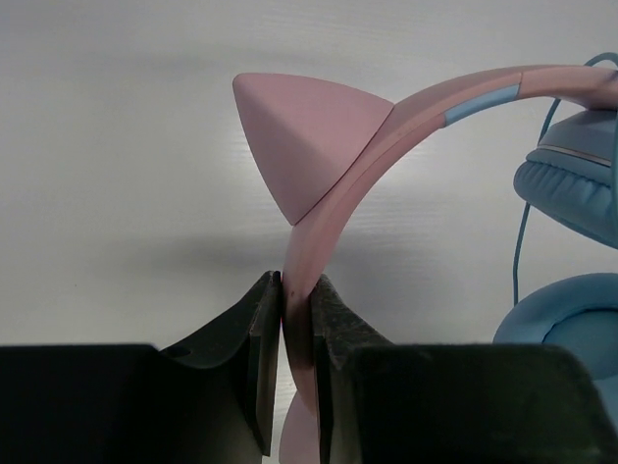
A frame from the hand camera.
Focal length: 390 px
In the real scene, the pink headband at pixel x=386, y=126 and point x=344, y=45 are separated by 204 millimeters, point to point.
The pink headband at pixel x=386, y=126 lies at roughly 116 millimeters from the camera.
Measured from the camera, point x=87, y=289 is 241 millimeters away.
